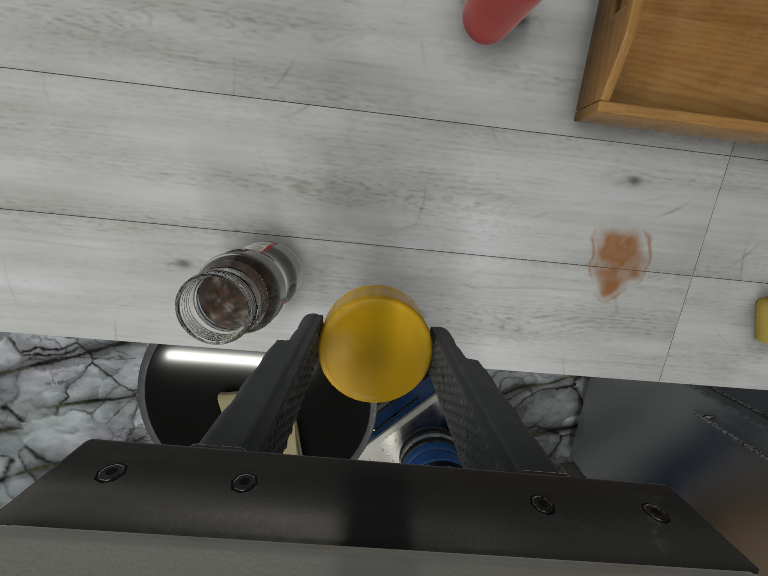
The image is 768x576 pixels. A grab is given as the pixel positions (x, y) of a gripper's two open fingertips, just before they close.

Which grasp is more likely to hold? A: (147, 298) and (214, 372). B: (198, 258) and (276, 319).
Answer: B

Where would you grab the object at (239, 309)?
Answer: [[203, 258], [262, 334]]

